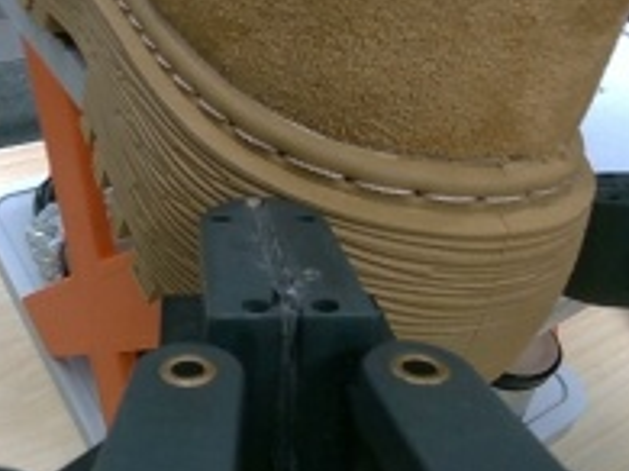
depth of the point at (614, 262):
15 cm.
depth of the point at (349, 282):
9 cm.
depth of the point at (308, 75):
14 cm.
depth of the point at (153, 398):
7 cm.
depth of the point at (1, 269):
34 cm.
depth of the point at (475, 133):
14 cm.
